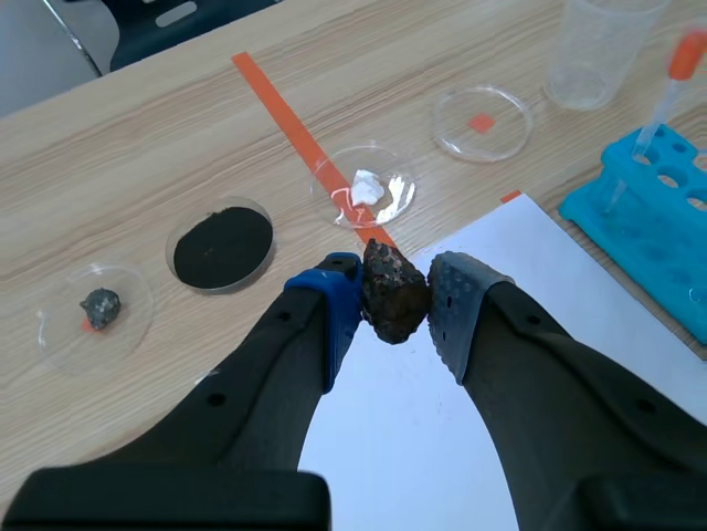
Tell me if the mineral is wider than 0.047 m.
(A) Yes
(B) No
Answer:
(B)
What's your best estimate of how long the mineral is?
(A) 0.015 m
(B) 0.067 m
(C) 0.032 m
(D) 0.007 m
Answer:
(C)
What's the distance to the small grey stone from the camera position?
(A) 0.209 m
(B) 0.323 m
Answer:
(B)
depth from camera for the iron filings
(A) 0.531 m
(B) 0.357 m
Answer:
(B)
